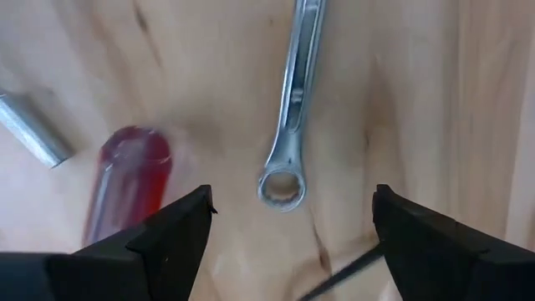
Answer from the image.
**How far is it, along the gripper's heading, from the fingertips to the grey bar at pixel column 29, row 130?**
Roughly 1cm.

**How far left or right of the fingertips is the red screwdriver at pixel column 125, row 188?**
Looks like 7cm left.

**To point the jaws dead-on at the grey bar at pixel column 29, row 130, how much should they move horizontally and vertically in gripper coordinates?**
It's 11cm left and 3cm up in the gripper's frame.

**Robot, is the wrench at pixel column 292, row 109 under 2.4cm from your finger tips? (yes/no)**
No

